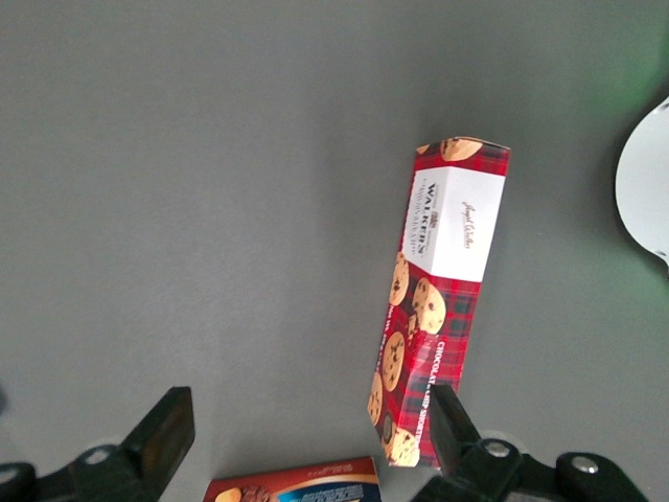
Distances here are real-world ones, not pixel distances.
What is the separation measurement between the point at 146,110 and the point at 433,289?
0.866ft

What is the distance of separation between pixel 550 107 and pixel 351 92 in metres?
0.17

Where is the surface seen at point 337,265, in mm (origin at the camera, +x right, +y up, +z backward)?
(0, -7, -355)

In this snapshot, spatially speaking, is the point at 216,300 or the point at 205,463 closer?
the point at 216,300

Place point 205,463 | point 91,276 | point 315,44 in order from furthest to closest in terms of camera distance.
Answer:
1. point 205,463
2. point 91,276
3. point 315,44

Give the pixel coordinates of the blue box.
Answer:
(299, 489)

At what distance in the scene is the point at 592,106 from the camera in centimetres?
34.5

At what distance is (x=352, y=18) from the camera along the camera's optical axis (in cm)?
32.2

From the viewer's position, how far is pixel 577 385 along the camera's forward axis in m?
0.39

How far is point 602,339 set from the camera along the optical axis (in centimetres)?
38.4

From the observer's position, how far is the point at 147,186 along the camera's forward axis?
1.099ft

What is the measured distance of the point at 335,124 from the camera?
0.34 meters

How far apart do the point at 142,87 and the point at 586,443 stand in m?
0.52

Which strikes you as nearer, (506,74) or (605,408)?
(506,74)

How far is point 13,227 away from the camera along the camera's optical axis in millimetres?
334

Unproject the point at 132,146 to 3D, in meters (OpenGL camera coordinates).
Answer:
(-0.167, 0.089, -0.329)

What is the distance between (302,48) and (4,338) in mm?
353

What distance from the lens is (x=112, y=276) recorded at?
346 millimetres
